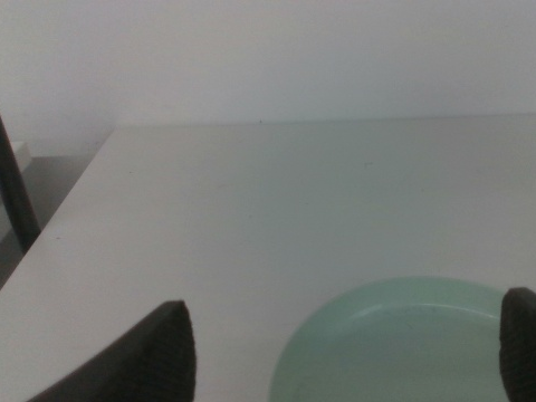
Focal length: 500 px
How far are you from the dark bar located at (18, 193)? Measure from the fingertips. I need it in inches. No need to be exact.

About 16 in.

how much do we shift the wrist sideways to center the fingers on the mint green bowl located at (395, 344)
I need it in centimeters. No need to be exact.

Right: 3 cm.

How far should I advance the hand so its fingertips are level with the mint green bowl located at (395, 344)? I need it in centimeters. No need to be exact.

About 16 cm.

